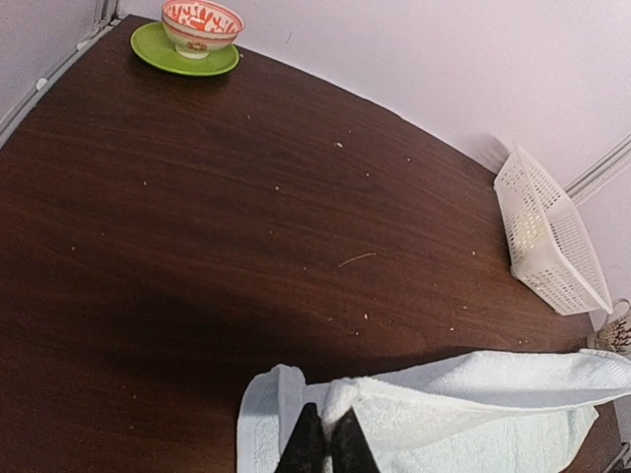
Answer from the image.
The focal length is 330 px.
estimated 3D distance, the point at (68, 62) to the point at (71, 123):
124mm
the point at (411, 48) depth estimate:
494mm
more distant: the point at (523, 33) or the point at (471, 160):
the point at (471, 160)
the point at (457, 269) range from camera:
415mm
